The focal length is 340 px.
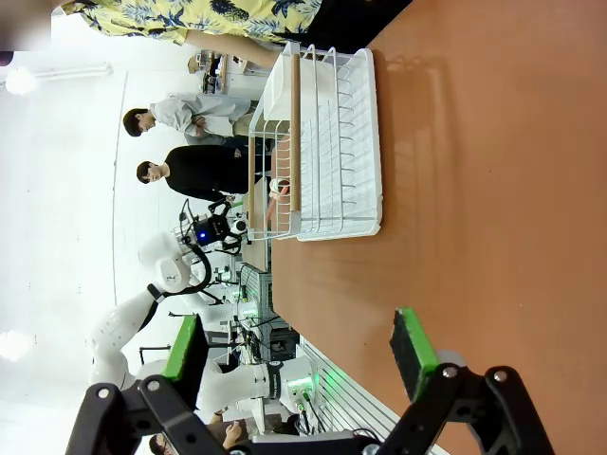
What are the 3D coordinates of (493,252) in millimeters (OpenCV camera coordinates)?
(189, 18, 307)

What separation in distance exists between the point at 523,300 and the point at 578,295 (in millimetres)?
62

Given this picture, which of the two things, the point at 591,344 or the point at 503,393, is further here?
the point at 591,344

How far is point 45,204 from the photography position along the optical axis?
356.1cm

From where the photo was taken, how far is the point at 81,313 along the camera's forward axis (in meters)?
3.667

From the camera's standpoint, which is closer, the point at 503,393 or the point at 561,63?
the point at 503,393

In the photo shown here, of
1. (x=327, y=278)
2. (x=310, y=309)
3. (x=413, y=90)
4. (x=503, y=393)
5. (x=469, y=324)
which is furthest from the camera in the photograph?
(x=310, y=309)

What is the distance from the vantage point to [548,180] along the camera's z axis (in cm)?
24.0

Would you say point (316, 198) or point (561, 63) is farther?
point (316, 198)

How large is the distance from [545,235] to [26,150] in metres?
5.250

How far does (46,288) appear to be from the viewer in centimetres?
352.2

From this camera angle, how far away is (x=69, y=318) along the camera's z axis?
3.605m

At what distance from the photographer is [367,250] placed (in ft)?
1.871

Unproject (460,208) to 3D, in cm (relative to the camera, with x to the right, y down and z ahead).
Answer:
(17.3, -2.9, 35.4)

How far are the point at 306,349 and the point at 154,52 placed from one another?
4.309m

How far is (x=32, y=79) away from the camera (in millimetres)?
3470

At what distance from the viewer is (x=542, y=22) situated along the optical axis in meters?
0.214

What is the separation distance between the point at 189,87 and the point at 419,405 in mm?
4893

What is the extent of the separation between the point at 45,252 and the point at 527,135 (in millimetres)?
4842

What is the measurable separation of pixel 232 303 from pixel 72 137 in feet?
10.320

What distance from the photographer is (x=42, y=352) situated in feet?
11.217

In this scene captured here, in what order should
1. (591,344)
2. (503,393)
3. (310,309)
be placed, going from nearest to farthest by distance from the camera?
1. (503,393)
2. (591,344)
3. (310,309)

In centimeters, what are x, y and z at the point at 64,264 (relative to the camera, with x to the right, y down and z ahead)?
(-304.8, 39.2, 362.8)
